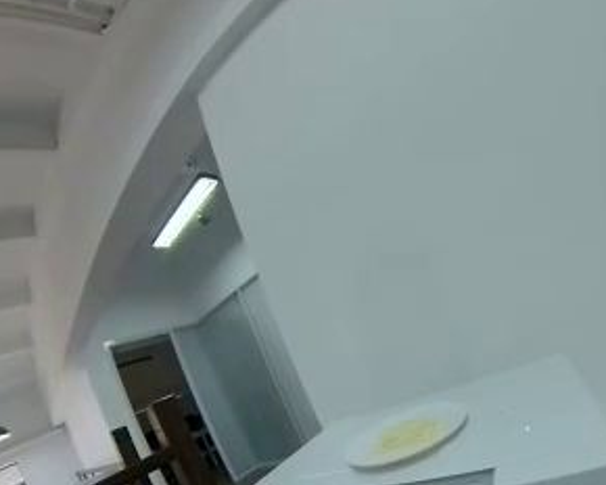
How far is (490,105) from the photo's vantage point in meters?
0.527

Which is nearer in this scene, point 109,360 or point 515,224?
point 515,224

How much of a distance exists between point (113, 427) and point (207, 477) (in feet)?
8.481

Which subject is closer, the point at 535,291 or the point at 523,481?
the point at 523,481

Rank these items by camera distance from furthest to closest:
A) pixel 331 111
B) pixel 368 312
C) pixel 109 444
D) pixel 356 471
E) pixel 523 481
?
pixel 109 444 → pixel 331 111 → pixel 368 312 → pixel 356 471 → pixel 523 481

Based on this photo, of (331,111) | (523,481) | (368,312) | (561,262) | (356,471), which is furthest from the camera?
(331,111)

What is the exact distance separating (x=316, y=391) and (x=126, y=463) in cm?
265.7

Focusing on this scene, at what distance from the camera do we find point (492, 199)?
51.5cm

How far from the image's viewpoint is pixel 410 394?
59.3 centimetres

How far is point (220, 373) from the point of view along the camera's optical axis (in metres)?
4.334

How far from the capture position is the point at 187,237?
415.4 centimetres

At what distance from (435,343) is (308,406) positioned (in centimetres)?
323.5

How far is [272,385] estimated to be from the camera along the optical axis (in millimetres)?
3680

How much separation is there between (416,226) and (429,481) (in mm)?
490

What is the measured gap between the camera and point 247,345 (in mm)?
3934

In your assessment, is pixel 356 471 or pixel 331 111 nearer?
pixel 356 471

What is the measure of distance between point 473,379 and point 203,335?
14.838ft

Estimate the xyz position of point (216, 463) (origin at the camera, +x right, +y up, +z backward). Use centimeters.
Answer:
(-154.4, -328.8, -419.5)

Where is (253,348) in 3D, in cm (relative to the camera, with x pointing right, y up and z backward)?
(-64.8, -127.6, -385.8)

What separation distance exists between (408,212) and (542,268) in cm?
27.6

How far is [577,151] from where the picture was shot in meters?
0.423

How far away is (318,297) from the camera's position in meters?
0.764

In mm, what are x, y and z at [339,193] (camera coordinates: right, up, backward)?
(79, 111, -733)
